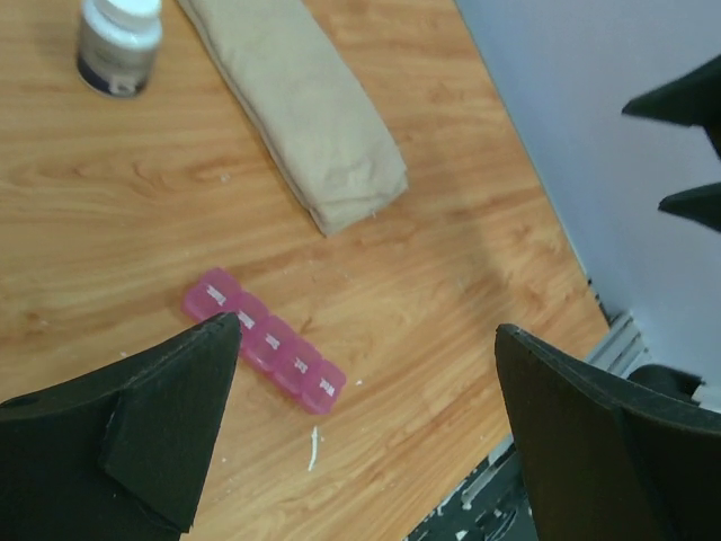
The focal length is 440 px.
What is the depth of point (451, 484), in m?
0.427
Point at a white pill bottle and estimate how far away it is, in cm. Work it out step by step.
Pixel: (121, 30)
Endpoints: (78, 49), (157, 49)
Apparent size = 157 − 78 = 79 px
True size ≈ 5.5 cm
Distance = focal length × true size / apparent size = 440 × 5.5 / 79 = 30.6 cm
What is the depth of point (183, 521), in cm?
10.9
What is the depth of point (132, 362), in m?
0.099
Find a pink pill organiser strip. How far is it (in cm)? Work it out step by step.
Pixel: (272, 346)
Endpoints: (195, 284), (336, 398)
Apparent size = √((336 − 195)² + (398 − 284)²) = 181 px
True size ≈ 14.2 cm
Distance = focal length × true size / apparent size = 440 × 14.2 / 181 = 34.5 cm
